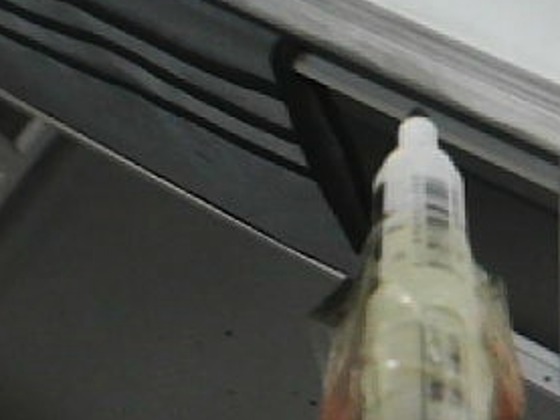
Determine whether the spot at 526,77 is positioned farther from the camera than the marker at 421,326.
yes
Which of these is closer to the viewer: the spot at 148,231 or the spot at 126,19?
spot at 126,19
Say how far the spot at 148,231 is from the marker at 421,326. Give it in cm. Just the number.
116.1
